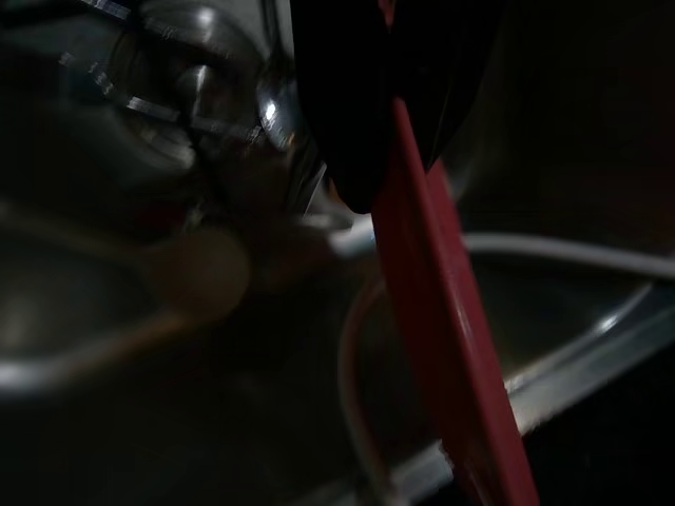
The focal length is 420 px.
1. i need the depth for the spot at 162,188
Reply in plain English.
Roughly 31.1 cm.
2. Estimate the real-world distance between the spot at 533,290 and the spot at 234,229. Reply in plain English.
Close to 23.5 cm.
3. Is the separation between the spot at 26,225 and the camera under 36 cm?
yes
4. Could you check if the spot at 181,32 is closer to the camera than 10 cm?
no
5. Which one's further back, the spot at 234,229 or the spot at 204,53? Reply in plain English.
The spot at 234,229 is more distant.
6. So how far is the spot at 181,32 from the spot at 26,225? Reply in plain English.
I'd say 16.7 cm.
